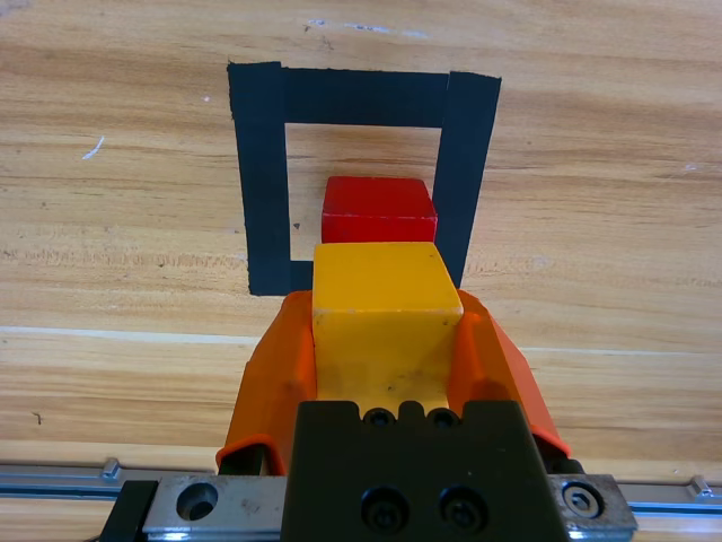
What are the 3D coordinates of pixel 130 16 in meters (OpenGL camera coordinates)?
(-0.082, 0.094, -0.155)

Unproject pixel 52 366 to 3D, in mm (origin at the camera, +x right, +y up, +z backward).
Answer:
(-172, -48, -243)

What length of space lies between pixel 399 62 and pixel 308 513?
15.3cm

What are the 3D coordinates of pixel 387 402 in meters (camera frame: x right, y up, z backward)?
(0.008, -0.037, -0.135)

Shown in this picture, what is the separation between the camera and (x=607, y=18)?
154mm

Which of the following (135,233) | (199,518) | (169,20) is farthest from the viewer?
(135,233)

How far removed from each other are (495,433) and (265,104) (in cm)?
14.7

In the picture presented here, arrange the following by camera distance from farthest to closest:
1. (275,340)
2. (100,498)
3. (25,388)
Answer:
(100,498)
(25,388)
(275,340)

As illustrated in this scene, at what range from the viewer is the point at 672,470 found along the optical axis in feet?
0.955

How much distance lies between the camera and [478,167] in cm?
18.3

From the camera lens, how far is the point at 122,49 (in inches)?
6.31

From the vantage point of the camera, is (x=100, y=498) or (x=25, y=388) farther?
(x=100, y=498)

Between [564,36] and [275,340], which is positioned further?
[564,36]

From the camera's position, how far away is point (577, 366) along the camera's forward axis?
24.2cm

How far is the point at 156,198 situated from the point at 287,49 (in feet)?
0.277

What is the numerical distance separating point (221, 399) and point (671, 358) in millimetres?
253

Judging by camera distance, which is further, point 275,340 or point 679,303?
point 679,303

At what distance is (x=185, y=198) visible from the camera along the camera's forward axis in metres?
0.191

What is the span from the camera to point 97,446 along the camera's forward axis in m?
0.280

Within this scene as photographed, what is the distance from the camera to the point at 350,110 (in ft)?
0.563

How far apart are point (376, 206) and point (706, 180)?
0.145 m

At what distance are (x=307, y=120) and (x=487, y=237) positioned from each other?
0.308ft

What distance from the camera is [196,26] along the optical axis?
0.513 feet
